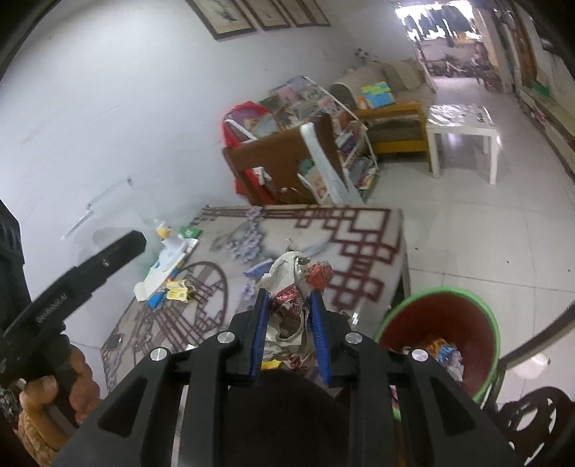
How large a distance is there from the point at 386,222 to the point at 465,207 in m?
1.206

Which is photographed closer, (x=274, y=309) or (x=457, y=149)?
(x=274, y=309)

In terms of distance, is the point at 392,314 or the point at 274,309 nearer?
the point at 274,309

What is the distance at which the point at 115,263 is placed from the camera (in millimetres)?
113

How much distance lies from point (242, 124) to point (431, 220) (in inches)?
49.24

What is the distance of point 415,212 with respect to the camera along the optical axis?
128.8cm

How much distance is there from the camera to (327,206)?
519 mm

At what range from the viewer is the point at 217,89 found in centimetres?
96.6

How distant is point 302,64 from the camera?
141.5cm

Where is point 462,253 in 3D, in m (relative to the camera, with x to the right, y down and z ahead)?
(0.956, 0.062, 0.934)

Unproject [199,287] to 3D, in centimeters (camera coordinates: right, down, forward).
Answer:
(-24.5, 12.4, 57.2)

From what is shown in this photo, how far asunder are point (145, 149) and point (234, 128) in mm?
468

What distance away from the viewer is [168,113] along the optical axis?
808mm

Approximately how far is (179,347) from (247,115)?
1.128 m

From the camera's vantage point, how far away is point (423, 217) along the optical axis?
122.9 cm

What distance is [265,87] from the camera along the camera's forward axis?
3.909 ft

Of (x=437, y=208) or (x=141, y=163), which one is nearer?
(x=141, y=163)

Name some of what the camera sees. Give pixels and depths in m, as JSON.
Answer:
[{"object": "patterned table", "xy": [370, 230], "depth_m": 0.407}]
